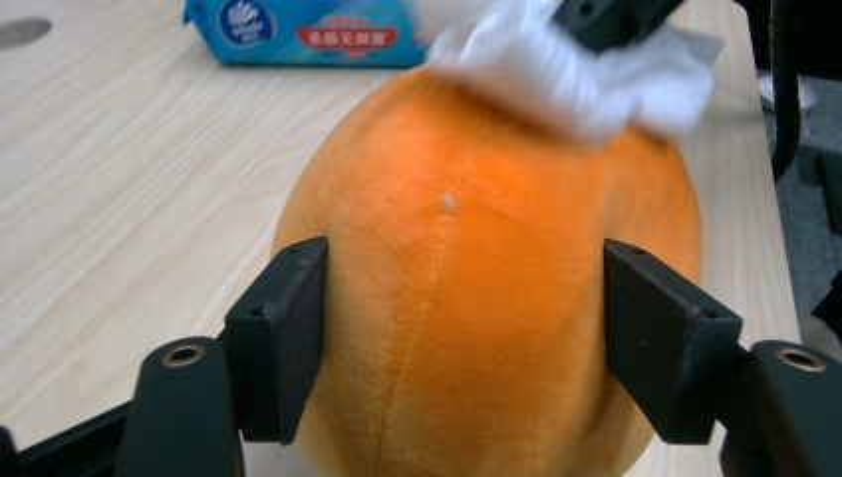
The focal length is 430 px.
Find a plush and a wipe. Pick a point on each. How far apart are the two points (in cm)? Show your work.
Plush: at (465, 205), depth ≈ 8.7 cm
Wipe: at (582, 92), depth ≈ 9.3 cm
Offset in the image plane ≈ 3.6 cm
Depth offset = 9.3 − 8.7 = 0.6 cm
Distance = √(offset in the image plane² + depth offset²) = √(3.6² + 0.6²) = 3.6 cm
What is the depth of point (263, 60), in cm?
28.1
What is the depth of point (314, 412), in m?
0.085
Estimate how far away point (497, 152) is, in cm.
9.4
